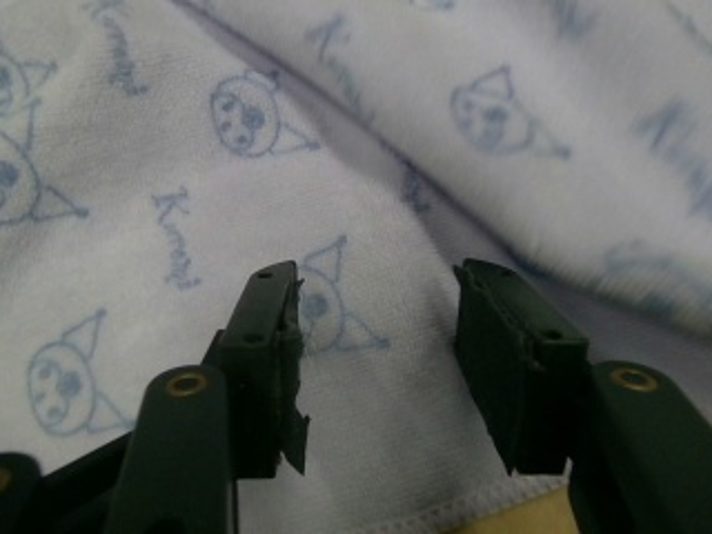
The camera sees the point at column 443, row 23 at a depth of 0.128m.
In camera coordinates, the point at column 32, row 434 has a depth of 0.105m.
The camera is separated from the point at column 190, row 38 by 0.144m.
